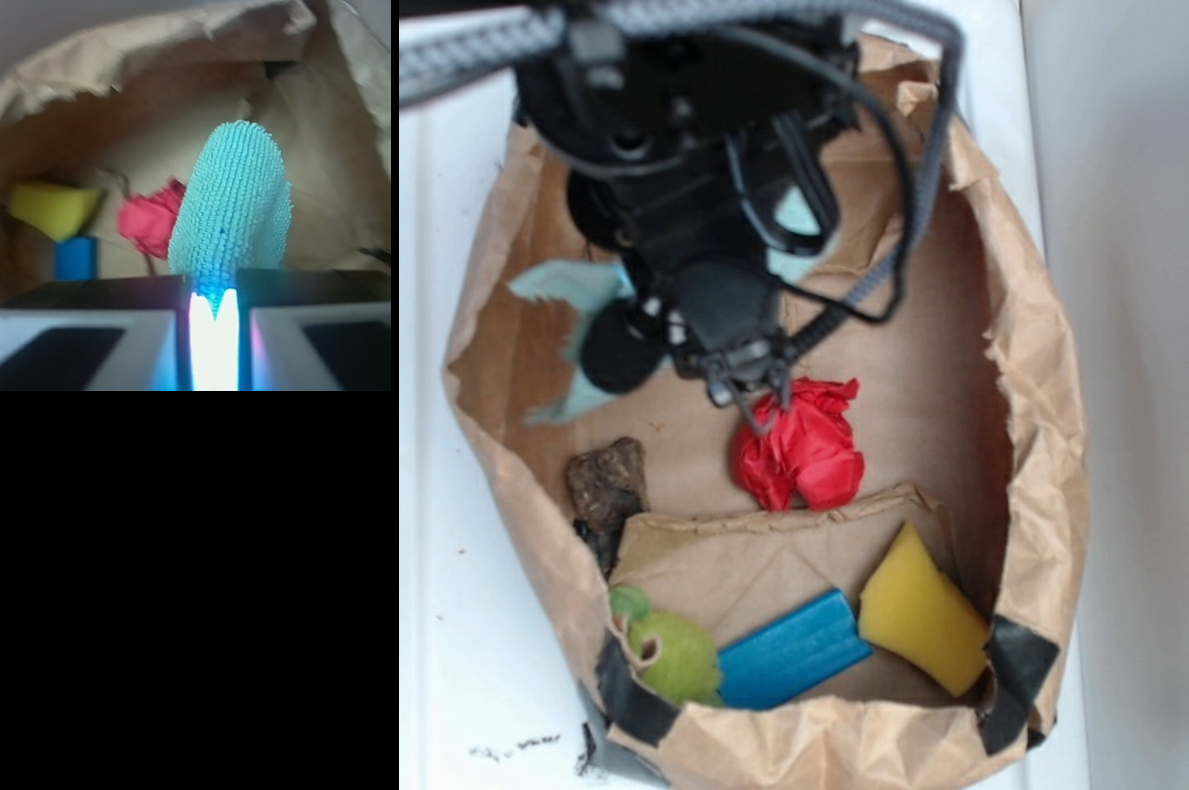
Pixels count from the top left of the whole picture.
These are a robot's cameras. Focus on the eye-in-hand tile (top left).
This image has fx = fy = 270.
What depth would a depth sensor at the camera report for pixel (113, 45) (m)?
0.117 meters

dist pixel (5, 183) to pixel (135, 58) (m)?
0.146 meters

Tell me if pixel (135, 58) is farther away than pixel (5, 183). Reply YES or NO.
NO

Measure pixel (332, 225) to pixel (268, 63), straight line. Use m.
0.140 meters

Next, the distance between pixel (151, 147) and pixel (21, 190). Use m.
0.107 meters

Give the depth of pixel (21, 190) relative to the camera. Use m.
0.205 meters

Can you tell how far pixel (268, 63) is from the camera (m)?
0.213 meters

